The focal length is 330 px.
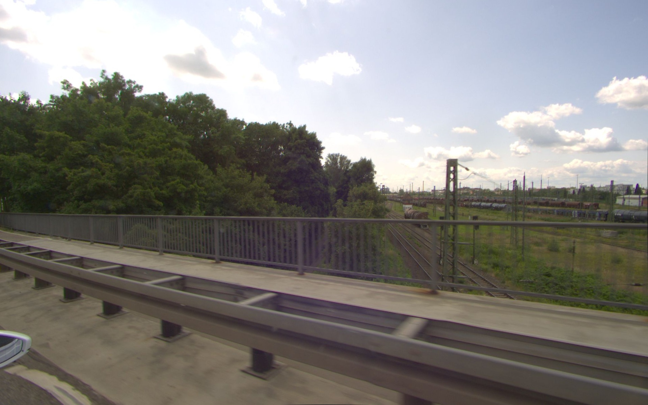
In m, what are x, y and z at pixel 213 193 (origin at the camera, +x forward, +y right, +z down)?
(32.76, -10.92, -1.48)

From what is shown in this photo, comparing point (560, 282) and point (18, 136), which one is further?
point (560, 282)

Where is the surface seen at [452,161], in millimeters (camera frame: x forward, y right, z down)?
(14140, 5455, -1917)

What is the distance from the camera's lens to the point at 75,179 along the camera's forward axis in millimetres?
19046

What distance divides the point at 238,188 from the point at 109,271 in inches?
1189

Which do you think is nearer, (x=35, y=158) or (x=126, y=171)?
(x=126, y=171)

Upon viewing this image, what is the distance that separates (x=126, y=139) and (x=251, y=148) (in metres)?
33.2

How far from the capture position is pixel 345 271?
66.5 feet

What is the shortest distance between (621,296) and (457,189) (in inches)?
944

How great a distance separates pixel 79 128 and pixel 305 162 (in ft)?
102

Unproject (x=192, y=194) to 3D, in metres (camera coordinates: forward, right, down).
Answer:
(24.61, -9.80, -1.04)

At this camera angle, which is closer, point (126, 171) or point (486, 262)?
point (126, 171)

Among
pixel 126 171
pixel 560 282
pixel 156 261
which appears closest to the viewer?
pixel 156 261

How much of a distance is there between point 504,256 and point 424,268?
44.9 feet

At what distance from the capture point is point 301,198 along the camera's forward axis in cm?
5263

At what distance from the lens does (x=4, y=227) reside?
20262mm

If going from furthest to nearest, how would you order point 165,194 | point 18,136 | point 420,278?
1. point 420,278
2. point 18,136
3. point 165,194

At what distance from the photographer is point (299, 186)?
5428 centimetres

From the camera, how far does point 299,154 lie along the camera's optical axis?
5333 cm

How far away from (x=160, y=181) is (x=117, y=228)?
1394 centimetres

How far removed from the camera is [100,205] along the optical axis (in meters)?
18.6

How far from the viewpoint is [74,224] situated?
1262cm

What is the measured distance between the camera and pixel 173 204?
23.9 m
